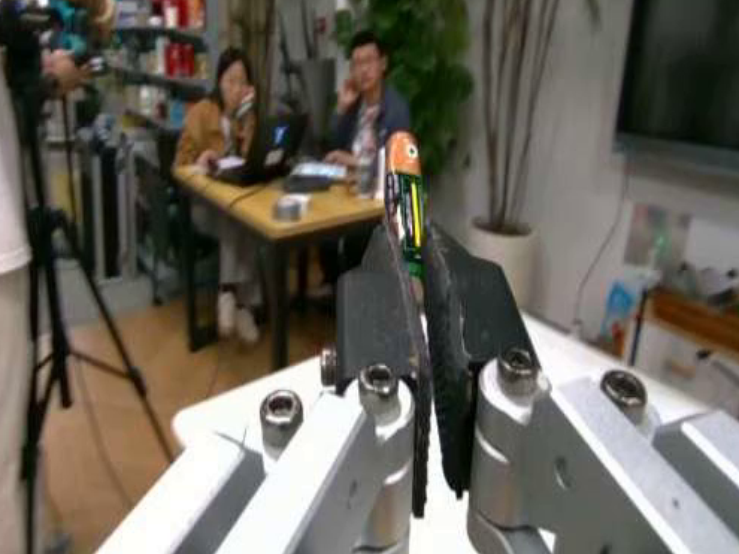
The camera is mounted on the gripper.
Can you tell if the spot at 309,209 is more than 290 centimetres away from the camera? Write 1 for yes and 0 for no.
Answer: 0
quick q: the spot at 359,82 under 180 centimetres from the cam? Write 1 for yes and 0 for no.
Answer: 0
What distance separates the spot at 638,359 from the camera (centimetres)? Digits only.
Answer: 217.9
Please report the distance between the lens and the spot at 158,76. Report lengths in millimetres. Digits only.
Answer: 3163
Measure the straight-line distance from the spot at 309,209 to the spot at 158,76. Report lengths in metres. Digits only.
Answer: 1.907
